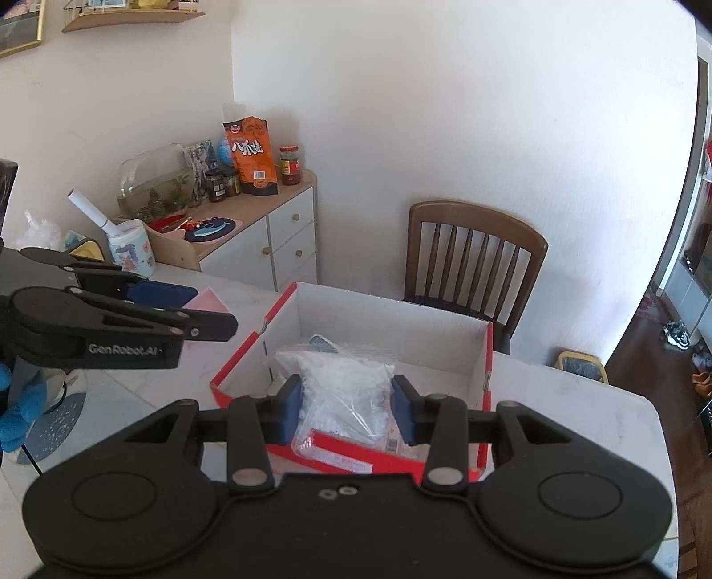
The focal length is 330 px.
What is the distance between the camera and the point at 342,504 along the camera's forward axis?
0.051 meters

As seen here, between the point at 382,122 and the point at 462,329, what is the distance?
2.601 ft

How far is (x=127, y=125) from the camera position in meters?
0.667

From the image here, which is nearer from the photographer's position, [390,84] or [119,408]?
[119,408]

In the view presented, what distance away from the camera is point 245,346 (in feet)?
1.197

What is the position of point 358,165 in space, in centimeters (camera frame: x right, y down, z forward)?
(3.5, -46.1, 104.4)

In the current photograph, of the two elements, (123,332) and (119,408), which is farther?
(119,408)

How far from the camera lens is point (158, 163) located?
0.749m

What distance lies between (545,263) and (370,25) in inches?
37.66

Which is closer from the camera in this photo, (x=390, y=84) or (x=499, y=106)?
(x=499, y=106)

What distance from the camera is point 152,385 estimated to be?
1.426 ft

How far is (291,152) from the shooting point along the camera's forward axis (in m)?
1.017

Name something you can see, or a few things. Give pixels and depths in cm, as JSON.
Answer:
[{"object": "cabinet", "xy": [276, 232], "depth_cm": 97.4}, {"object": "plastic bag", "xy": [343, 401], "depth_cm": 13.3}]

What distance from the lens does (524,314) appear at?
1.106 metres

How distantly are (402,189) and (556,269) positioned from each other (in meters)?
0.592

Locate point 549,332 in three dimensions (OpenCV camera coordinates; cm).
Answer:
(76.7, 10.8, 109.9)

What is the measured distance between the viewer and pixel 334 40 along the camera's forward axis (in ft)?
2.646
